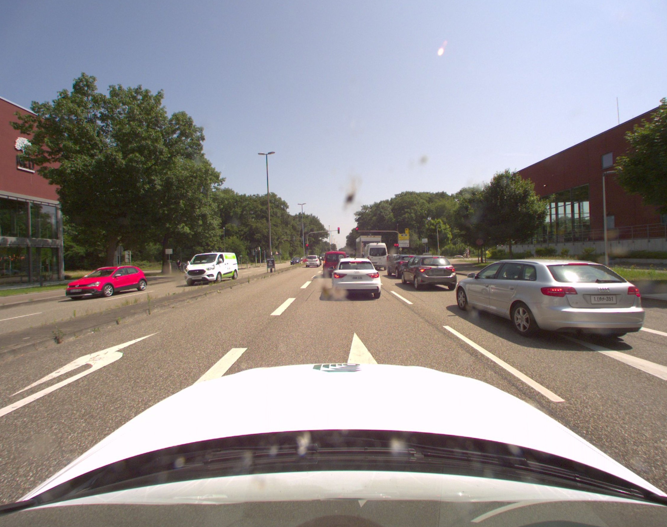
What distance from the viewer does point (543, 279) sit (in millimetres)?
5107

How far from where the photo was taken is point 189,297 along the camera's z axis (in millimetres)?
9767

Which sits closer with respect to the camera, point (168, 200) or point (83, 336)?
point (83, 336)

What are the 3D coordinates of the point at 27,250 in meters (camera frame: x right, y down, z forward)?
(-25.00, -1.07, 23.58)

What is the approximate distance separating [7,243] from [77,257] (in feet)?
212

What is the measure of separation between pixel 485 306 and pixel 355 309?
10.6ft

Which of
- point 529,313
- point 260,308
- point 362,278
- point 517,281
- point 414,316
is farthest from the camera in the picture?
point 362,278

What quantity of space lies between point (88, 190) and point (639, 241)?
44951 millimetres

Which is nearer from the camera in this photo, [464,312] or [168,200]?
[464,312]

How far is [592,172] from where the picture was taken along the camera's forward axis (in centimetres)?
2876

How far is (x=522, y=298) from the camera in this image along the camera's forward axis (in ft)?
17.5

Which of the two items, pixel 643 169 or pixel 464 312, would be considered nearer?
pixel 464 312

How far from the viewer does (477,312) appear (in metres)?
7.49

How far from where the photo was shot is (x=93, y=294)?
13723 mm

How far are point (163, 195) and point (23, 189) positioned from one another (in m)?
11.1

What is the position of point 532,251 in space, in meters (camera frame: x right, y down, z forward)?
(22.17, -1.32, 32.19)

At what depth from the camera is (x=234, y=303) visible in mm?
9350

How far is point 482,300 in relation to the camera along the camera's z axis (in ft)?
22.6

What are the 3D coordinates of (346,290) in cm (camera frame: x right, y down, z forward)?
(44, 87, 973)

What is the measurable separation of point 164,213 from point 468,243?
102 ft

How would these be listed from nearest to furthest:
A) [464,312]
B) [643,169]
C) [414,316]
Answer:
1. [414,316]
2. [464,312]
3. [643,169]

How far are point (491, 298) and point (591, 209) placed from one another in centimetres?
3254

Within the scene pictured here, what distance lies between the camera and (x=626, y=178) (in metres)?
11.6
